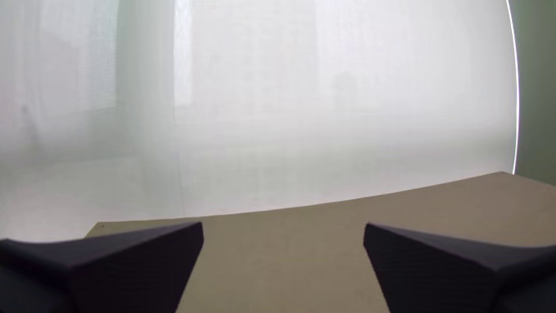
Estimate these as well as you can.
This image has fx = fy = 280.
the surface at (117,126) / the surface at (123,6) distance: 26.8 centimetres
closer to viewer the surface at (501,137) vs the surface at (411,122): the surface at (411,122)
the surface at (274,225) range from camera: 49.6 centimetres
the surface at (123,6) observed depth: 47.0 centimetres
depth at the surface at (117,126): 51.7 centimetres
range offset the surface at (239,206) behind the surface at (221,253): 21.5 centimetres
